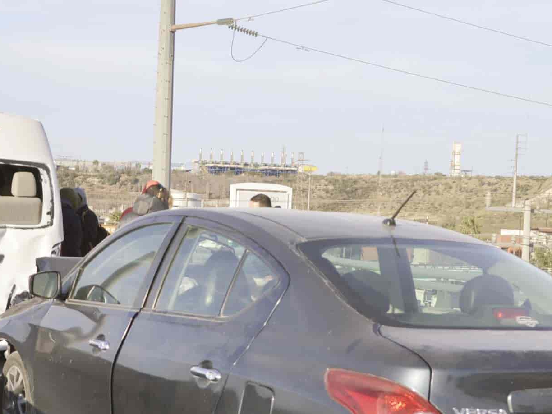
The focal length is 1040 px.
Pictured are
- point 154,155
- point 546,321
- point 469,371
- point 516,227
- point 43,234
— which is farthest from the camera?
point 516,227

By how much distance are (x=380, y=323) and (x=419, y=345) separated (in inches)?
9.4

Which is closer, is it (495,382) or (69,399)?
(495,382)

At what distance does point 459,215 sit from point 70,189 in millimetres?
57817

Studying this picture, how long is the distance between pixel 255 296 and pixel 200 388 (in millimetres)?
438

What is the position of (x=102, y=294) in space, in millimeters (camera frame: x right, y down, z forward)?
(-923, 467, 5499)

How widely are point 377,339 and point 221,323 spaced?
912mm

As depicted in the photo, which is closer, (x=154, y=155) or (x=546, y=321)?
(x=546, y=321)

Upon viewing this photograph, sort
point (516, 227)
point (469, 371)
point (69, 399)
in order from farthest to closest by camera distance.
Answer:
point (516, 227)
point (69, 399)
point (469, 371)

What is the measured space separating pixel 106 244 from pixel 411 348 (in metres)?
2.73

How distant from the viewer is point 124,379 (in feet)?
15.8

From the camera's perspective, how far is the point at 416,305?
13.1ft

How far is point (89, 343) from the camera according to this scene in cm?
528

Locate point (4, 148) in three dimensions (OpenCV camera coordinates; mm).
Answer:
(-2550, -551, 9759)

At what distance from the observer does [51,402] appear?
5.68m

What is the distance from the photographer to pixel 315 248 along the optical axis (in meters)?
4.27

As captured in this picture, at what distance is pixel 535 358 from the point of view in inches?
138

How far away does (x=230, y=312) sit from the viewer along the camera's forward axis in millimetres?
4348

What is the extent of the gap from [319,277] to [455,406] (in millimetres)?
898

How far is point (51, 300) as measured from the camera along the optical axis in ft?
19.9

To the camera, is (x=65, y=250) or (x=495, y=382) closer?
(x=495, y=382)

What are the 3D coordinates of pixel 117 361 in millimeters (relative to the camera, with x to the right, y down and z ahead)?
(-755, 736, 4925)

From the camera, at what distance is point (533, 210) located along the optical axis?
56.5 m
